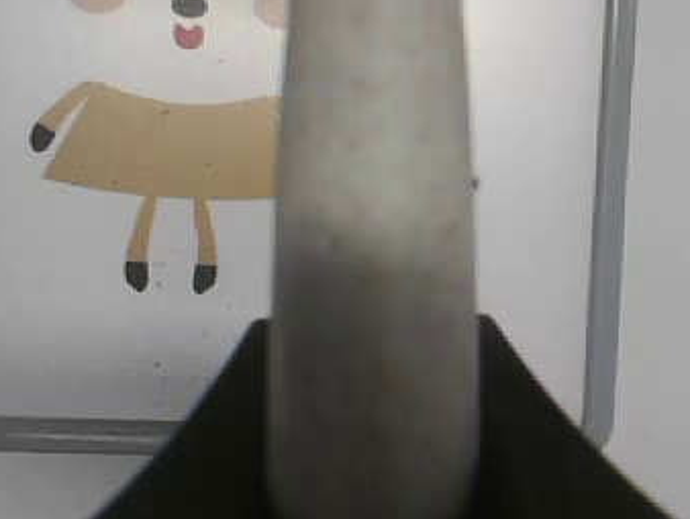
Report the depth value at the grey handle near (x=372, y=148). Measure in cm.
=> 8.3 centimeters.
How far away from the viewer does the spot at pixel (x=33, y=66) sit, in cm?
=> 23.9 centimeters.
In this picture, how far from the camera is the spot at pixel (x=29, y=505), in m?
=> 0.253 meters.
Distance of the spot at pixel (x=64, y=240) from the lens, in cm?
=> 24.2 centimeters.
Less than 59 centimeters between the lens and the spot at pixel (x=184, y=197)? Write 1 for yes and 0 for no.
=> 1
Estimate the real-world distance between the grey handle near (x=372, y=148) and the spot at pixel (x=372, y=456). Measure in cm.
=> 2.6 centimeters.
